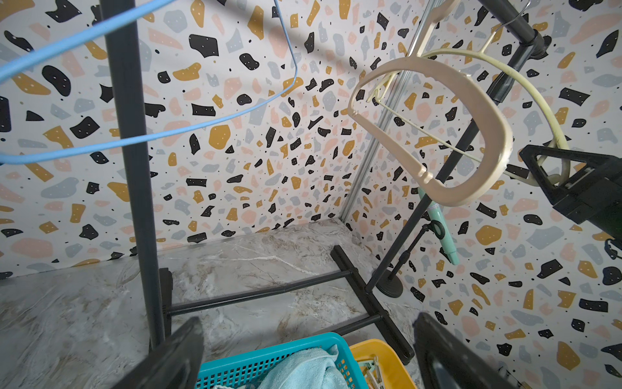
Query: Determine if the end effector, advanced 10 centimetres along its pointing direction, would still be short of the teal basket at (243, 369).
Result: yes
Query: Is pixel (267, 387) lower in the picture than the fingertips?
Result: yes
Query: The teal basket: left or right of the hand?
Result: left
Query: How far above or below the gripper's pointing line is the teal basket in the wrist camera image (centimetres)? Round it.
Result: down 34
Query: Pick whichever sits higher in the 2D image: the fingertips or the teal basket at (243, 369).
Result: the fingertips
